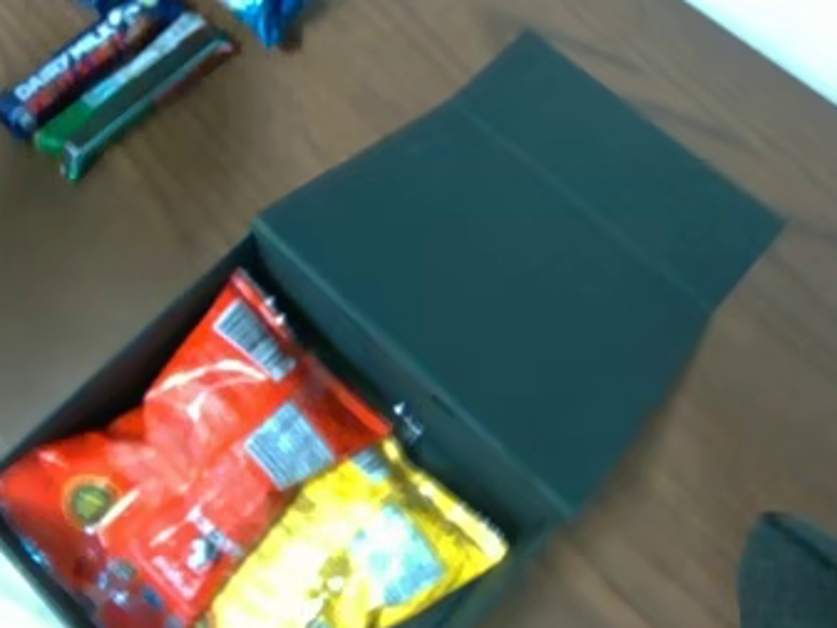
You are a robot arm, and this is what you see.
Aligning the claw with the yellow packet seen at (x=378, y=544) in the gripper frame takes 2 centimetres right and 20 centimetres down.
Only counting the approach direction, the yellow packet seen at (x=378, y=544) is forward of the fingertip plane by 22 centimetres.
